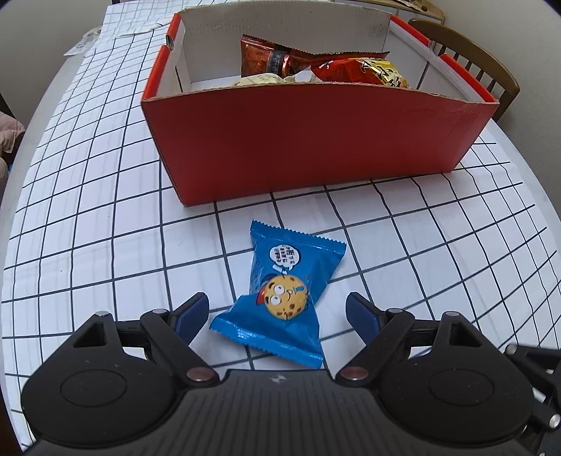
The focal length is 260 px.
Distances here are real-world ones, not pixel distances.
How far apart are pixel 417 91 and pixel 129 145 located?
0.275 m

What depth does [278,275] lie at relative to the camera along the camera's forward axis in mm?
153

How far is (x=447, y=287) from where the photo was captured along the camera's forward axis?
18.7cm

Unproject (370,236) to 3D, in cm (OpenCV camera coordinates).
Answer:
(7.5, 0.3, 20.5)

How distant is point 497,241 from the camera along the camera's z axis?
209mm

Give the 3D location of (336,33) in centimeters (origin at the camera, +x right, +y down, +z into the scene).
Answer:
(7.8, -26.5, 26.6)

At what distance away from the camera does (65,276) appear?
175 mm

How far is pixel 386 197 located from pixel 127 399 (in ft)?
0.771

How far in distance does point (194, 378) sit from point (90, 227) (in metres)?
0.211

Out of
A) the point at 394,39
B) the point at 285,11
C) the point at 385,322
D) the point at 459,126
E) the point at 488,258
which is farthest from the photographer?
the point at 394,39

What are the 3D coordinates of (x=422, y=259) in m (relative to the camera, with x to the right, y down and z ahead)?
(0.123, 0.022, 0.198)

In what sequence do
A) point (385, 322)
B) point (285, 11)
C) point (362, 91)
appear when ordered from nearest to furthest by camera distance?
point (385, 322) < point (362, 91) < point (285, 11)

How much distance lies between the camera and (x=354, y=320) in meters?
0.128

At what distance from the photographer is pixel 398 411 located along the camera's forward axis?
43 millimetres

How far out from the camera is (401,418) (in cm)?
4.1

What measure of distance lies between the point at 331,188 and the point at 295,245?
3.11 inches

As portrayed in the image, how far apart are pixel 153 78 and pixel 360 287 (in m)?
0.202

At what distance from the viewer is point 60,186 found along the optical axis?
0.218 metres

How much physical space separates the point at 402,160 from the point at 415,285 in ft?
0.352

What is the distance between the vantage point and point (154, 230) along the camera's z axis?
0.199 metres

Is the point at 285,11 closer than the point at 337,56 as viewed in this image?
No

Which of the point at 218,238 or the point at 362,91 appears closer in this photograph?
the point at 362,91
